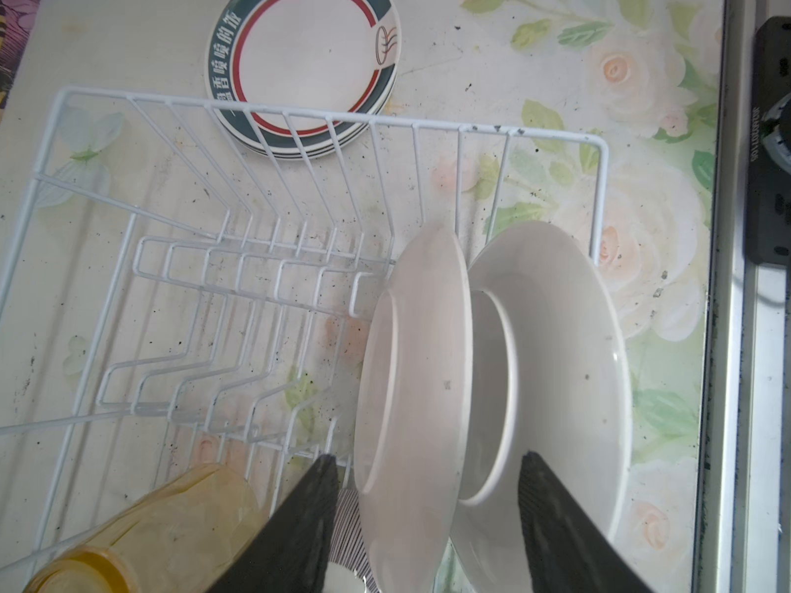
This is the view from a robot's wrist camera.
moving the gripper 7 centimeters forward: do the fingertips end up short of the amber tumbler @ (156,524)?
[a] Yes
[b] No
Answer: b
Is the ribbed bowl @ (349,518) on the right-hand or left-hand side of the amber tumbler @ (156,524) in this picture?
[a] left
[b] right
Answer: b
Looking at this image, if the gripper moves 12 centimeters forward, will the fingertips travel beyond the ribbed bowl @ (349,518)?
[a] No
[b] Yes
Answer: b
